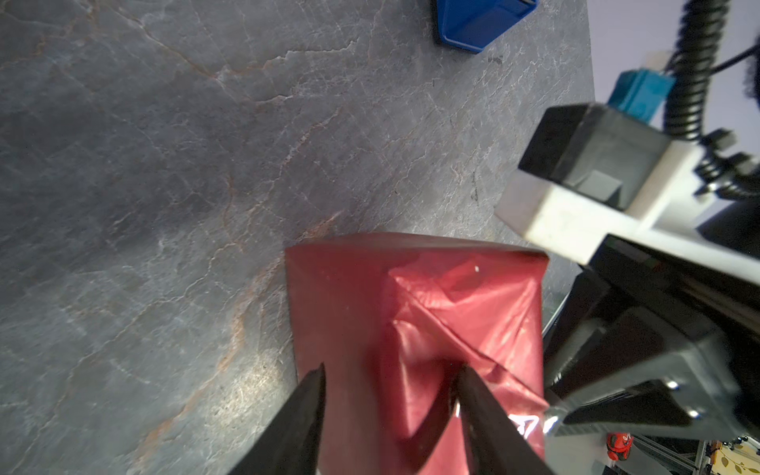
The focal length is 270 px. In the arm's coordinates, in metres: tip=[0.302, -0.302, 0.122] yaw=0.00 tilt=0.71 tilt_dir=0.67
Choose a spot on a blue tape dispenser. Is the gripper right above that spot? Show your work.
Blue tape dispenser: at (481, 25)
Going straight down, the gripper lands at: (382, 388)
Error right in the picture: about 0.147 m
Error up in the picture: about 0.206 m
Picture right, in the arm's axes = (cos(yaw), sin(yaw)) = (cos(0.00), sin(0.00)) = (1.000, 0.000)
Picture up, in the arm's axes = (-sin(yaw), cos(yaw)) = (0.000, 1.000)
Move = error right * picture right + error up * picture up = 0.147 * (1.000, 0.000) + 0.206 * (0.000, 1.000) = (0.147, 0.206) m
Goal = tip + move = (0.302, -0.302) + (0.147, 0.206) = (0.449, -0.096) m
Distance to move = sqrt(0.147^2 + 0.206^2) = 0.253 m
Lined up (within 0.02 m)? 0.253 >= 0.02, so no
